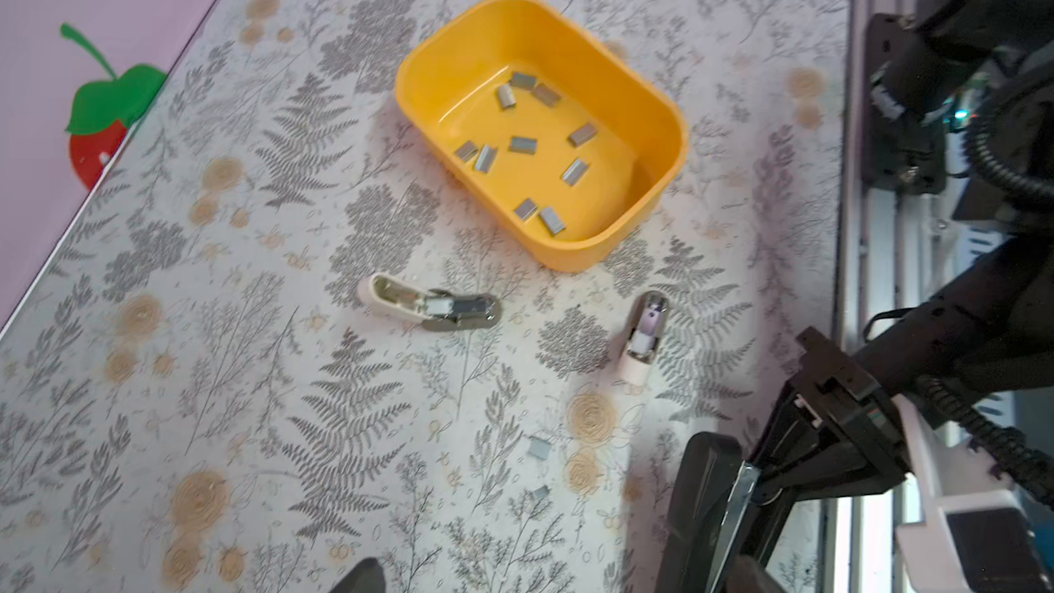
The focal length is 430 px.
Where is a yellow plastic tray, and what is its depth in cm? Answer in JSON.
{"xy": [509, 36], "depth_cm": 42.2}
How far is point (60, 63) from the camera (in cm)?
40.7
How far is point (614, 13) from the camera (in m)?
0.47
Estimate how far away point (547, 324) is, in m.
0.37
